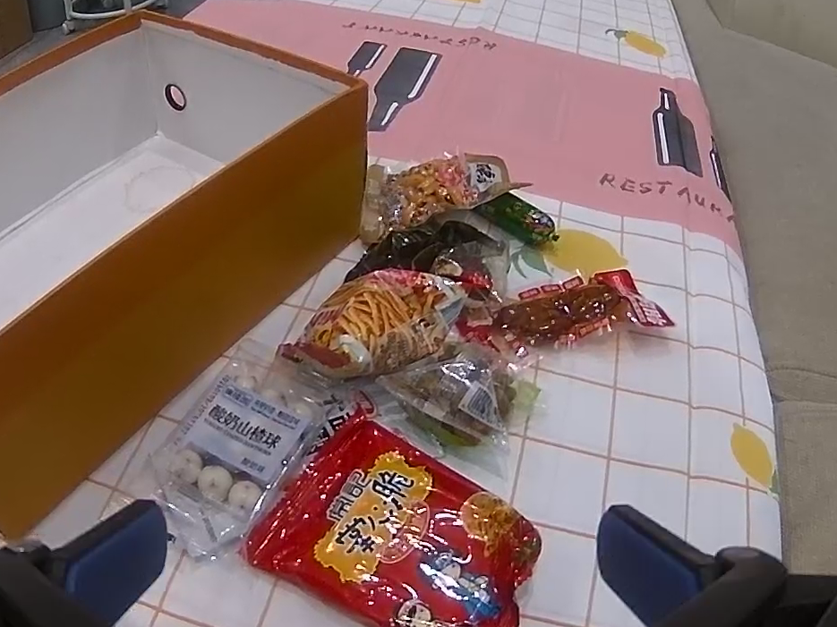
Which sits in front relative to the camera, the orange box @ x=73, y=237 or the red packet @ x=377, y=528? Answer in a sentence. Of the red packet @ x=377, y=528 and the orange box @ x=73, y=237, the one nearer the lens is the red packet.
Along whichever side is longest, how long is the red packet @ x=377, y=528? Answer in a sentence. The estimate for the length of the red packet @ x=377, y=528 is 11.7 cm.
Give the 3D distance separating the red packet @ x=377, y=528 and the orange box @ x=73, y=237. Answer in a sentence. The direct distance between the red packet @ x=377, y=528 and the orange box @ x=73, y=237 works out to 30.4 cm.
